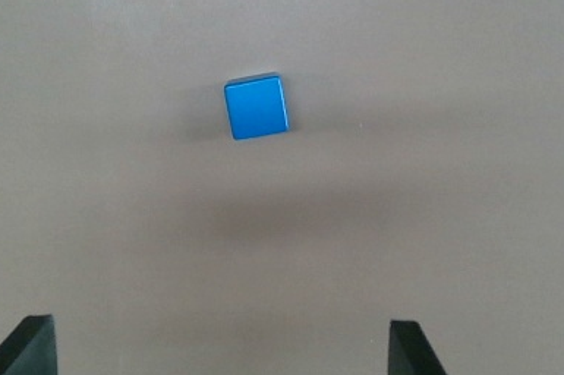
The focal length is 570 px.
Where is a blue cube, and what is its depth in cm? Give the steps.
Position in the image: (255, 101)
Edge pixels: (251, 78), (261, 135)
Size in the image = sqrt((261 - 251)^2 + (135 - 78)^2) = 58 px
Physical size: about 5.1 cm
Distance from the camera = focal length * physical size / size in the image = 570 * 5.1 / 58 = 50.1 cm
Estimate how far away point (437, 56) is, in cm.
53.3
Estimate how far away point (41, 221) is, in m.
0.562
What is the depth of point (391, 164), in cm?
55.2
